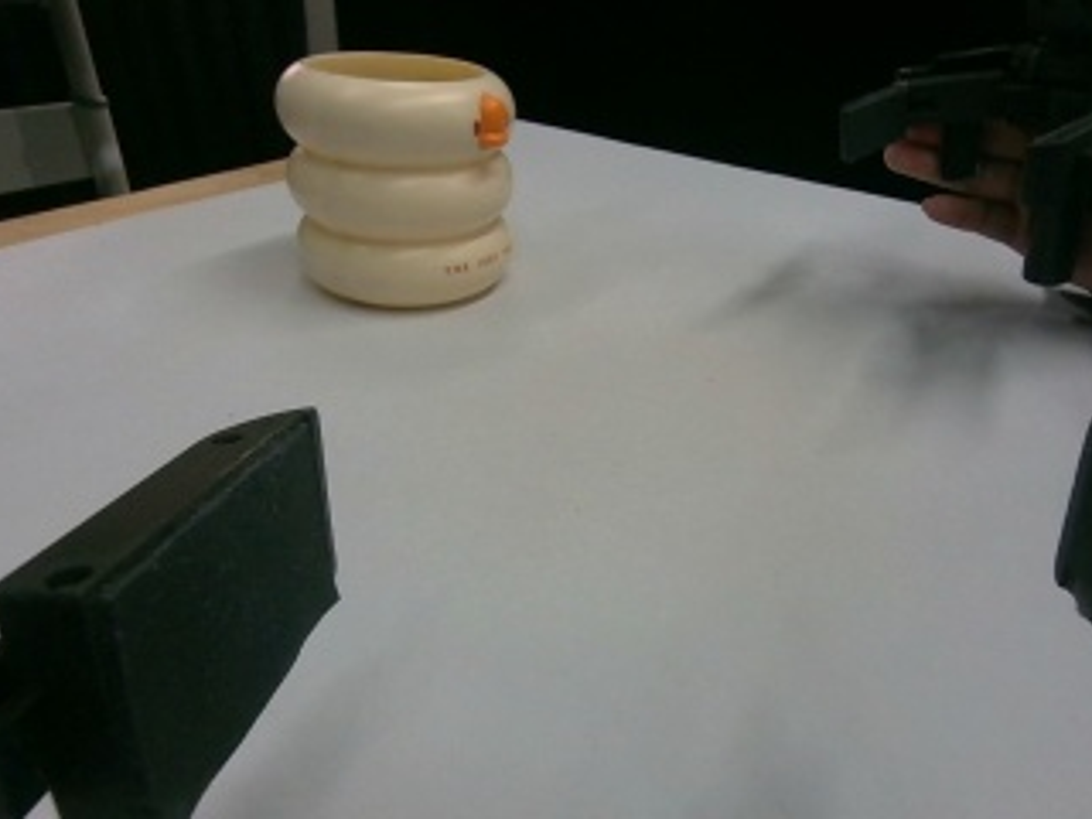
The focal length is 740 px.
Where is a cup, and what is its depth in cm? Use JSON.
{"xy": [397, 117], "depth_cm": 30.0}
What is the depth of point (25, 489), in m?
0.225
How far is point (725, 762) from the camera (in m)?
0.170
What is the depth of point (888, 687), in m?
0.192
